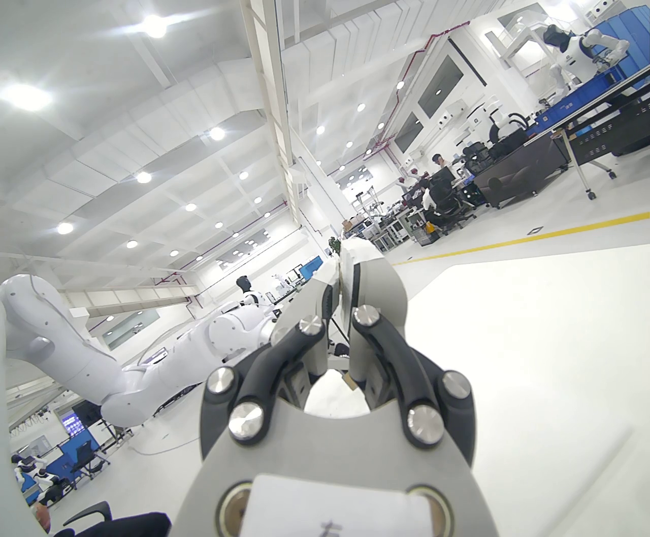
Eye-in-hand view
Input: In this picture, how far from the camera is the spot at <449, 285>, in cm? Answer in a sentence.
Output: The camera is 66.5 cm from the spot at <449, 285>.
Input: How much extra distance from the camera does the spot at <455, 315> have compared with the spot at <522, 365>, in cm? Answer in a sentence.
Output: The spot at <455, 315> sits 22.0 cm further back.
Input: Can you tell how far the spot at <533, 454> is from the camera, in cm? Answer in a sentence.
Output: That's 19.3 cm.
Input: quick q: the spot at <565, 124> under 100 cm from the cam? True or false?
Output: false
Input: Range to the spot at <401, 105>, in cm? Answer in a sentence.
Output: The camera is 650.4 cm from the spot at <401, 105>.
